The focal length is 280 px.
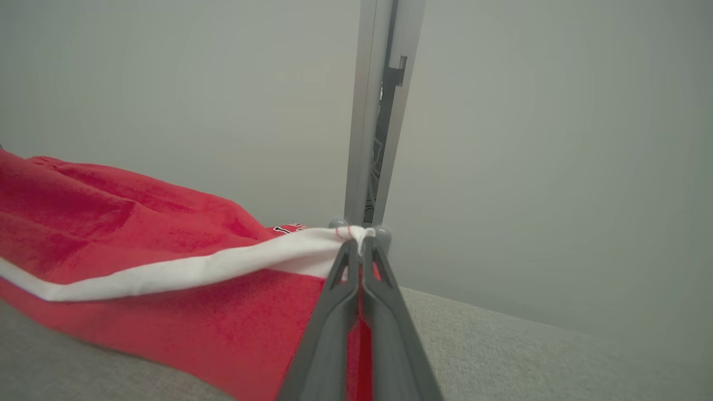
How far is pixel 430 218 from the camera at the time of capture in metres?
0.46

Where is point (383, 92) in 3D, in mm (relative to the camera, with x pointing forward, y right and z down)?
(377, 37, -180)

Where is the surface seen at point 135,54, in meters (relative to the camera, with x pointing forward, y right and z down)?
(0.460, -0.385, -0.294)

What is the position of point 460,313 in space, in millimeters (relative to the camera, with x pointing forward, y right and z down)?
(167, 64, 55)

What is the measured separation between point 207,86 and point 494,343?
532 mm

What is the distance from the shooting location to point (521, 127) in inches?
13.59

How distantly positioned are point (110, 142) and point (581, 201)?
0.91 m

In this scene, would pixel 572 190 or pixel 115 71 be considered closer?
pixel 572 190

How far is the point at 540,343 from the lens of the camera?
6.05 inches

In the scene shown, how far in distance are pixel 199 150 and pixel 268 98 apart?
0.20 meters

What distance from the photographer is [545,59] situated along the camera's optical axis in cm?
30.0

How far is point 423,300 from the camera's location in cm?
17.8

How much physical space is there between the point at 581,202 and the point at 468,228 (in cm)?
15.2

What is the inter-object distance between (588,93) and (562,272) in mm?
266

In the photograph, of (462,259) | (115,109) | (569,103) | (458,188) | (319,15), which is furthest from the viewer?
(115,109)

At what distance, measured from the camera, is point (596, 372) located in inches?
5.54

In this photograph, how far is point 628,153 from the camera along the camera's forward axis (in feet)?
1.04

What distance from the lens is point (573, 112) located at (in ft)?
1.04

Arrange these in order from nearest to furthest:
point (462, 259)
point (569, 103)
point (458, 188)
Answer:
point (569, 103) → point (458, 188) → point (462, 259)

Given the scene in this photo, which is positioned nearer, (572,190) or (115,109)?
(572,190)

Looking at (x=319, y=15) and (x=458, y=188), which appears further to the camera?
(x=458, y=188)

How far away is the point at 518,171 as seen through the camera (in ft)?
1.23

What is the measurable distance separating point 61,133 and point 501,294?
1.03m
